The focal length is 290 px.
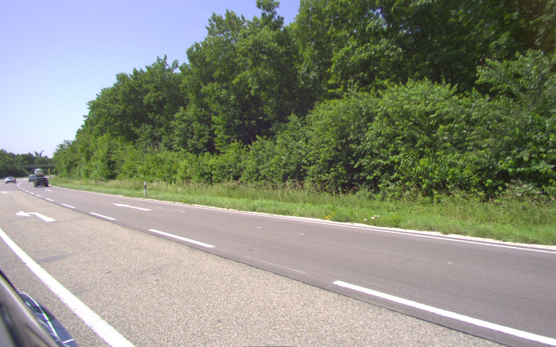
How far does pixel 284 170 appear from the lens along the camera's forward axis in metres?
16.6

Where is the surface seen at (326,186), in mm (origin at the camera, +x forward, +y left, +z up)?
(15436, -2803, -712)

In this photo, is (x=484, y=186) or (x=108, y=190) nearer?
(x=484, y=186)

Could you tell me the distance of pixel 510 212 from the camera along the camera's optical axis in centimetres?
841

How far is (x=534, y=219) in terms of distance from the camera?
24.7 ft

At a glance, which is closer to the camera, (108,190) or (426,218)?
(426,218)

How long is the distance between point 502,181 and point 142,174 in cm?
3161

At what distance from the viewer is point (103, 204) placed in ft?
54.2

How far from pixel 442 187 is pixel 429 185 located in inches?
17.6

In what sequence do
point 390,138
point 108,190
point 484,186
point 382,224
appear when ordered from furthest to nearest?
1. point 108,190
2. point 390,138
3. point 484,186
4. point 382,224

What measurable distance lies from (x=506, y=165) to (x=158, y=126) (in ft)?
171

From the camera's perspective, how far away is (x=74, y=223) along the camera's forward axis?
31.8ft

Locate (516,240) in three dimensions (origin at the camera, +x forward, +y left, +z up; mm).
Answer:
(6238, -5244, -1433)

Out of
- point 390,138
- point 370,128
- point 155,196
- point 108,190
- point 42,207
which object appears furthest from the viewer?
point 108,190

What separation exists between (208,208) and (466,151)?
10.9 meters

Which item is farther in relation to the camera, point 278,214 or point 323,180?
point 323,180

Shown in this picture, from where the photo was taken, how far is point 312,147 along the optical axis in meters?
15.1

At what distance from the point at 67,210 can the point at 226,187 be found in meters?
9.02

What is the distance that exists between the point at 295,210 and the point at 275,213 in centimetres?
90

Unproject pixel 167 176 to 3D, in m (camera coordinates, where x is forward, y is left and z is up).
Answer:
(27.25, 10.04, -0.33)

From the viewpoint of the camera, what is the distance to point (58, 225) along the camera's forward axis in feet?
30.3

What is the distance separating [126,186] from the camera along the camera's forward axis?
96.3 ft

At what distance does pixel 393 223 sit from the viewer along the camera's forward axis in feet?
27.2
